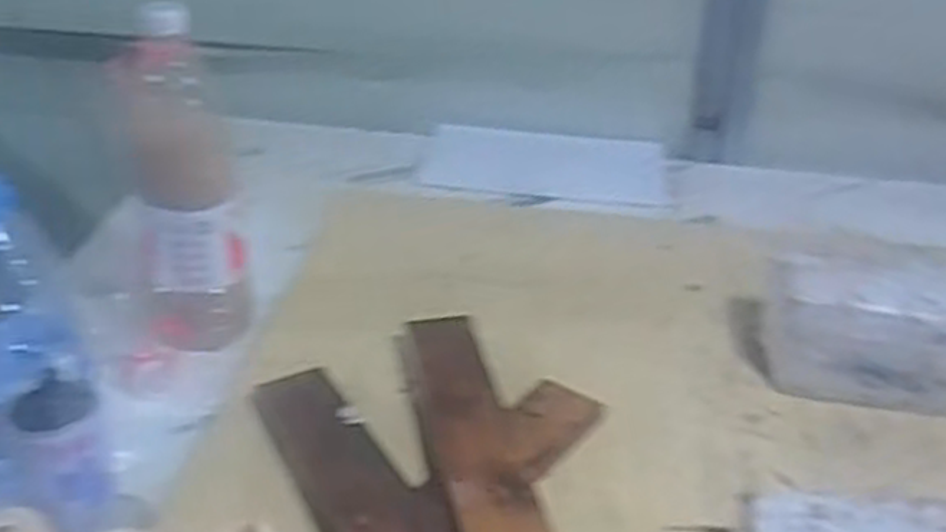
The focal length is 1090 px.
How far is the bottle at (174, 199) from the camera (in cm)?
92.5
